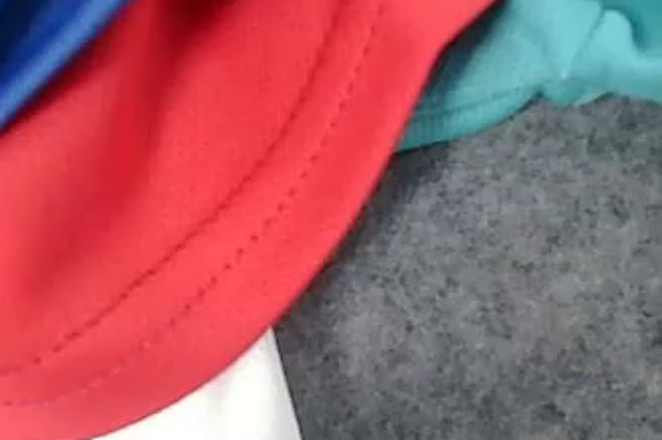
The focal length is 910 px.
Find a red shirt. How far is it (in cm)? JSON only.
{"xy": [152, 212], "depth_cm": 12.6}
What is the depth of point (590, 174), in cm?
14.0
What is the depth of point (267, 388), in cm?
13.9
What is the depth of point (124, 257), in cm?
12.5
